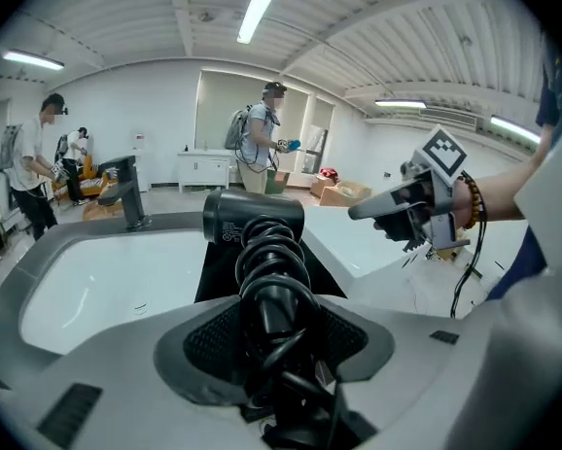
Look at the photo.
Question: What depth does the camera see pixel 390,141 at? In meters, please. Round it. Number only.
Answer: 3.5

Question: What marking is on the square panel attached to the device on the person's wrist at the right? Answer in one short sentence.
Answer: It has a black-and-white blocky square marker on it.

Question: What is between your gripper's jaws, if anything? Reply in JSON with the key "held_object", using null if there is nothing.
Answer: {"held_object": "black hair dryer with a coiled cord"}

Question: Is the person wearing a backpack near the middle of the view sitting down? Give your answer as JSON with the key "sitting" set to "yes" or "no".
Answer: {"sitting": "no"}

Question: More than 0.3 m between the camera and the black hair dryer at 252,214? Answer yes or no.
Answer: no

